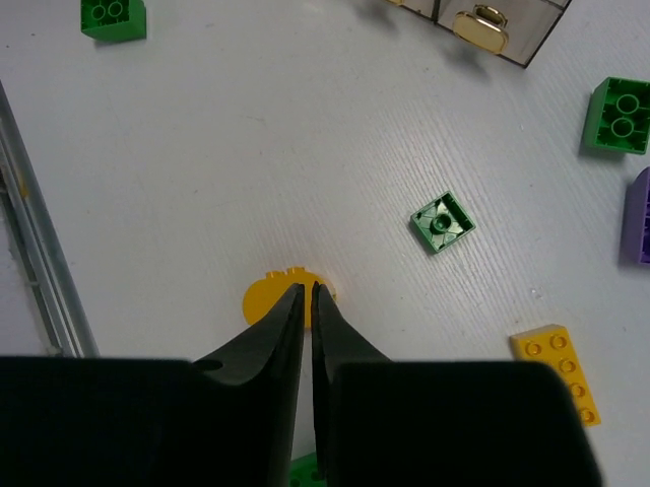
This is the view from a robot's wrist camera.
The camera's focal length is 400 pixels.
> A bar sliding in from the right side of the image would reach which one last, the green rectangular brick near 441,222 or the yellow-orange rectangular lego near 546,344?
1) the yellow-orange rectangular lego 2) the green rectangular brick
2
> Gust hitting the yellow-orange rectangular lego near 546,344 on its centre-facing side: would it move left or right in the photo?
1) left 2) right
2
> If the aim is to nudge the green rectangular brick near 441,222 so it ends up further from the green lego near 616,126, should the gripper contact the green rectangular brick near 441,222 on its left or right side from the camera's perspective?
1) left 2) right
2
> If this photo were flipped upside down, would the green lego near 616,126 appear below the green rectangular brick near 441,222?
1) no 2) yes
2
